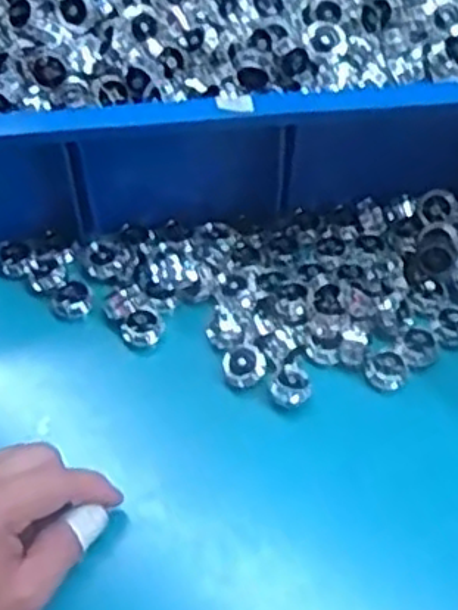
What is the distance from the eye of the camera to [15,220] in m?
0.57

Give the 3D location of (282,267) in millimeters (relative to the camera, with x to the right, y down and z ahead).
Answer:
(34, -24, 568)

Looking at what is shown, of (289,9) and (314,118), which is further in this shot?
(289,9)

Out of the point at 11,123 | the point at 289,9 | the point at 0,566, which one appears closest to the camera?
the point at 0,566

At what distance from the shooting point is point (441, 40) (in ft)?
1.88

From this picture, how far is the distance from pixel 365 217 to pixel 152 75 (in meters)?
0.17

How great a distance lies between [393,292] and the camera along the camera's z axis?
541mm

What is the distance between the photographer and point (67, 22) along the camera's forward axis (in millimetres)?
567

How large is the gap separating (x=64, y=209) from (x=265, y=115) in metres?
0.15

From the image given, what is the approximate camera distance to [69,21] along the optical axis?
568 millimetres

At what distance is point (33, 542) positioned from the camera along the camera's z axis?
439 millimetres

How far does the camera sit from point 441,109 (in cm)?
51.7

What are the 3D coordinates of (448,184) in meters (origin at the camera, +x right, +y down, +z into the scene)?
(0.146, -0.080, 0.591)

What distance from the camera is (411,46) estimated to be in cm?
58.2

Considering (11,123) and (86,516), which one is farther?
(11,123)

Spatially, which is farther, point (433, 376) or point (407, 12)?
point (407, 12)

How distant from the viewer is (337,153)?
1.808ft

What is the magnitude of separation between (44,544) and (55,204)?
22.0cm

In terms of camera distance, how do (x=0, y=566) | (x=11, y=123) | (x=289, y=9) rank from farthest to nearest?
(x=289, y=9), (x=11, y=123), (x=0, y=566)

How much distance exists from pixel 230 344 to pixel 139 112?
14.5 cm

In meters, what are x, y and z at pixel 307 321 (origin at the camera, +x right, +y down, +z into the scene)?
(0.047, 0.010, 0.532)

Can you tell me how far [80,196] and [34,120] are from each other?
6.4cm

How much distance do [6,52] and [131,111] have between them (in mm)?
124
